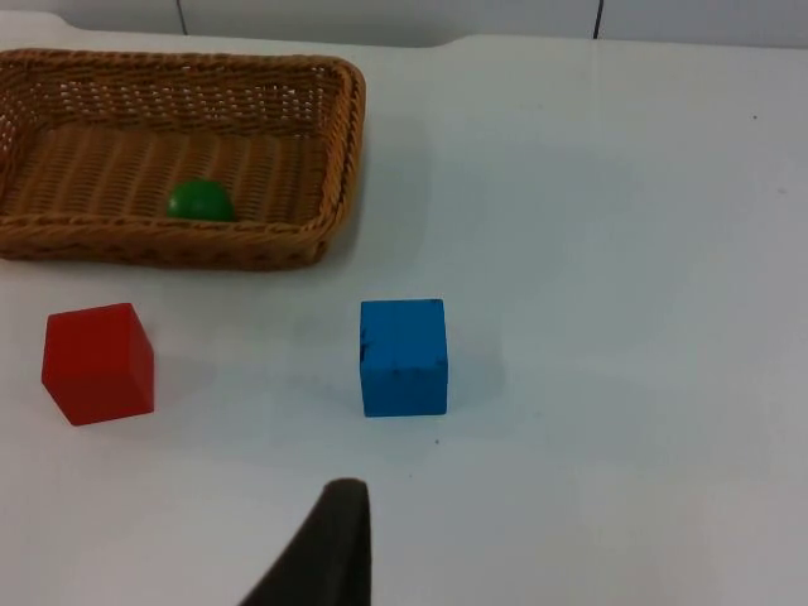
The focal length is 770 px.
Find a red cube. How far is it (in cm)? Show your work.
Location: (100, 361)
Edge pixels: (88, 308), (106, 420)
Size in the image = √((106 − 88)² + (420 − 308)²) = 113 px
True size ≈ 6.7 cm
Depth = focal length × true size / size in the image = 770 × 6.7 / 113 = 45.7 cm
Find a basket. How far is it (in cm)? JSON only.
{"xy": [338, 166], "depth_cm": 51.4}
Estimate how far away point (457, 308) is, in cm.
51.4
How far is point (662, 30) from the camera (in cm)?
72.5
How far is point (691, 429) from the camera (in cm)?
45.2
